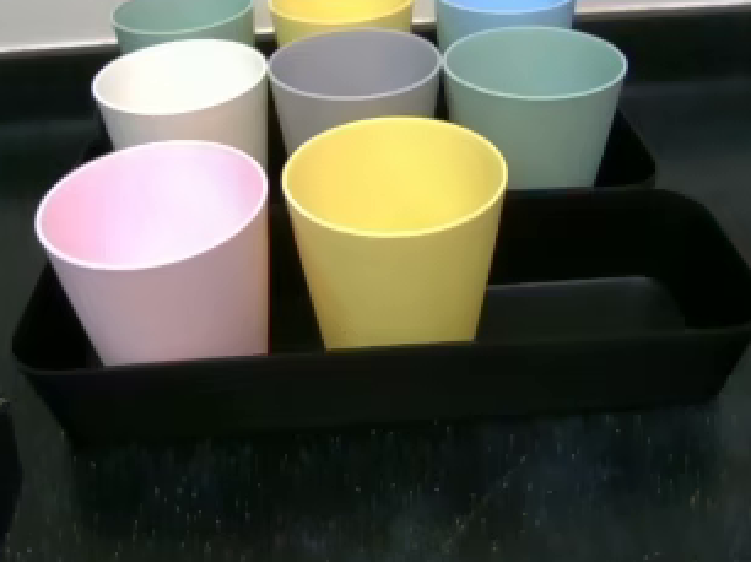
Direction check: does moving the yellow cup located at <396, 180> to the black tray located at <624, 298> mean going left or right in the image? right
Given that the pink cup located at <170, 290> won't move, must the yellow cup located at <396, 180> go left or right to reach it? left
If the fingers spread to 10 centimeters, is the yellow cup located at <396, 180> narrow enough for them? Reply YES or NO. YES
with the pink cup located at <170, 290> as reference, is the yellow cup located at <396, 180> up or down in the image up
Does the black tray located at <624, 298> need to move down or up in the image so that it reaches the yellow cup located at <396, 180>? up
